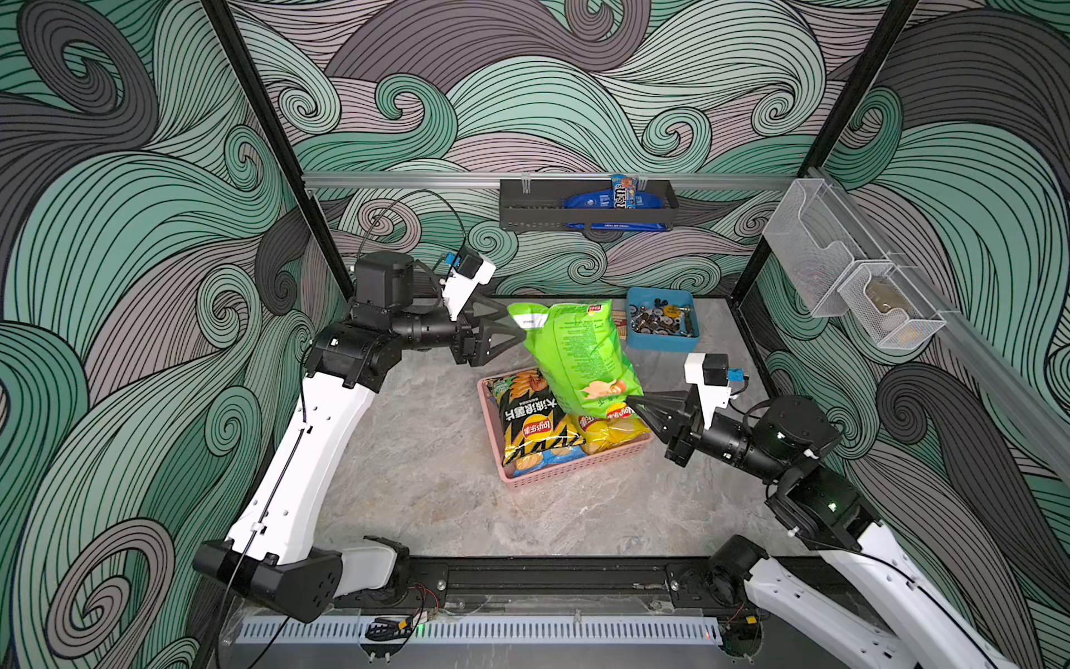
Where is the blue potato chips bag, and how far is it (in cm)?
(553, 458), 86.0 cm
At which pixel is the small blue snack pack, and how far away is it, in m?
(623, 188), 0.925 m
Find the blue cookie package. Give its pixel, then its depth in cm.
(595, 199), 94.7 cm
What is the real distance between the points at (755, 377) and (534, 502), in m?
0.665
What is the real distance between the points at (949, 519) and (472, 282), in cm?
84.7
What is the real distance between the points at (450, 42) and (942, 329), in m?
0.977
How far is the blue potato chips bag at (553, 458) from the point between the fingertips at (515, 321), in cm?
38.8
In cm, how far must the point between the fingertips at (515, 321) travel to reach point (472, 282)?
10.9
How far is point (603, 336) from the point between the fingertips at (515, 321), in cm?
15.3
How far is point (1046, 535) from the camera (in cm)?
53.0
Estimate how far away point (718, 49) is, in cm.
78.5
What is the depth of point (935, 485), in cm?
67.6
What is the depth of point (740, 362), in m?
1.086
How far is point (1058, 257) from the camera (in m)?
0.517
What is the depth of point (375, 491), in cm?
86.5
